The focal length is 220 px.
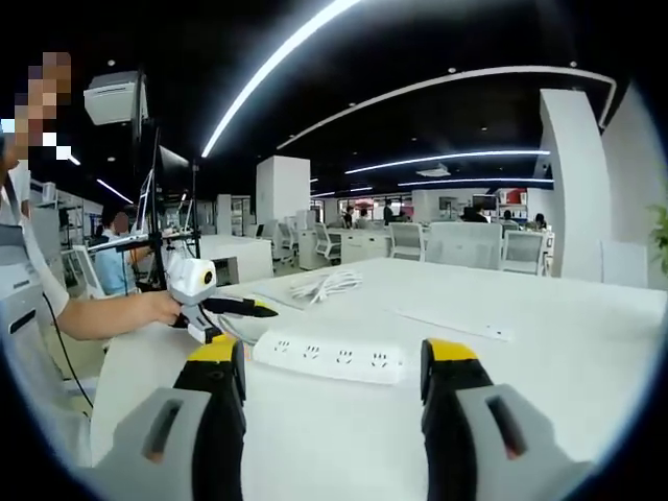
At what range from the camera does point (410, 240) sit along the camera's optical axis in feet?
8.39

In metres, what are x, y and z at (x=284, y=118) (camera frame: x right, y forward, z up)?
(-0.846, 3.272, 2.251)

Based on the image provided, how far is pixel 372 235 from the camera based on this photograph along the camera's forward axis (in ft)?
9.66

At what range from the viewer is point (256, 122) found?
10.840 ft

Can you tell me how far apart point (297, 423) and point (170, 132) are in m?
4.62

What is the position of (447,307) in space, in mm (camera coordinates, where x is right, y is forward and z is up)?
(272, 464, -141)

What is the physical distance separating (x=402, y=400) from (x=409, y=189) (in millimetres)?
5098

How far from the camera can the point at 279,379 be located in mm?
256

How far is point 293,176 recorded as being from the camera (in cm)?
501.5

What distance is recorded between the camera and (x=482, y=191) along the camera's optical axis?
14.567ft

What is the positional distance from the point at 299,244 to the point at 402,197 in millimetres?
2592

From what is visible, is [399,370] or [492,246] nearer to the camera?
[399,370]

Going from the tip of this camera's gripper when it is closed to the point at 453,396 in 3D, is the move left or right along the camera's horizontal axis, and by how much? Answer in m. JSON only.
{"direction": "right", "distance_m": 0.033}

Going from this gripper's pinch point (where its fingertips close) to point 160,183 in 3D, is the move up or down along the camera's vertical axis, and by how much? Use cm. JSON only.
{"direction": "up", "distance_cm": 54.1}

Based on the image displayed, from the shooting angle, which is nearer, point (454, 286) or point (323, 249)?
point (454, 286)

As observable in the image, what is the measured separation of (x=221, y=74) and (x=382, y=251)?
3080mm

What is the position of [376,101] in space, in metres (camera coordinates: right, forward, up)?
(0.626, 2.661, 2.145)

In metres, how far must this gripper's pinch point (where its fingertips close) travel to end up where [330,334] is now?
0.28

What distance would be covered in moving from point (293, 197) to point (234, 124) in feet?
7.33

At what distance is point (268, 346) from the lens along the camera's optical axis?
0.961 feet

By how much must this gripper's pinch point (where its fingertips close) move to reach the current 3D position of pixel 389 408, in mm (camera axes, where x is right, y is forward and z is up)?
(53, 69, -127)

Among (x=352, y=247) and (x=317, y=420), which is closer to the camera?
(x=317, y=420)

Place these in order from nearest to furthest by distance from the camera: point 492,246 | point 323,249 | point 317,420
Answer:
point 317,420 → point 492,246 → point 323,249

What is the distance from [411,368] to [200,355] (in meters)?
0.28

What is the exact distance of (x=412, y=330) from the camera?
0.38 m

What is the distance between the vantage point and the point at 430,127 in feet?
10.81

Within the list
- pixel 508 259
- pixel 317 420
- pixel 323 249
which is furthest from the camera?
pixel 323 249
